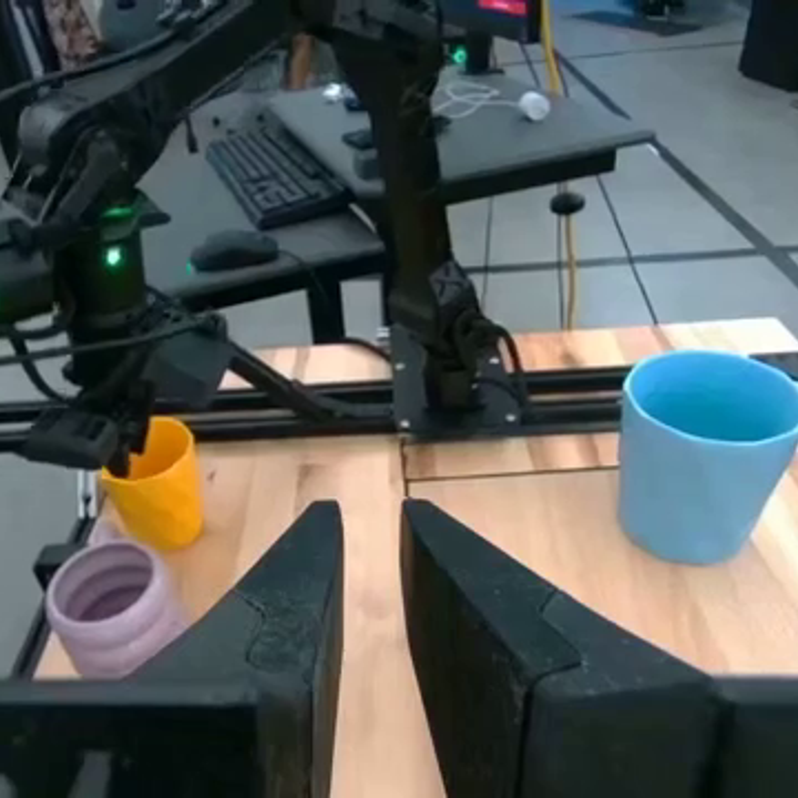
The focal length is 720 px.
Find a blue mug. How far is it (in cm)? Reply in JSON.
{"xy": [721, 413], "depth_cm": 40.6}
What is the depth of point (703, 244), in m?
2.786
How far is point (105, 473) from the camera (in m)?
0.609
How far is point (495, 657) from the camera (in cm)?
6.7
